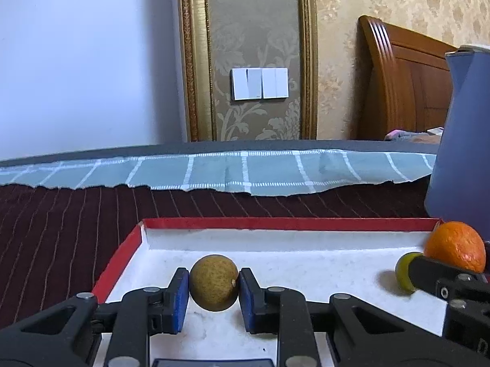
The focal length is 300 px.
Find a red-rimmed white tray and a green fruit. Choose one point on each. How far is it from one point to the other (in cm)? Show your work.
Red-rimmed white tray: pixel (320, 257), depth ~ 26.9 cm
Green fruit: pixel (212, 275), depth ~ 13.9 cm
Difference in the image plane ~ 10.3 cm
Depth difference = 26.9 - 13.9 = 13.0 cm
Total distance = sqrt(difference in the image plane**2 + depth difference**2) = sqrt(10.3**2 + 13.0**2) = 16.6 cm
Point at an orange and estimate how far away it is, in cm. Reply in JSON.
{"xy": [455, 243], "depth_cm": 12.5}
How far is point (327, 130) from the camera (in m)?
0.98
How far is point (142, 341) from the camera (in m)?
0.07
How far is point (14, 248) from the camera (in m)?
0.30
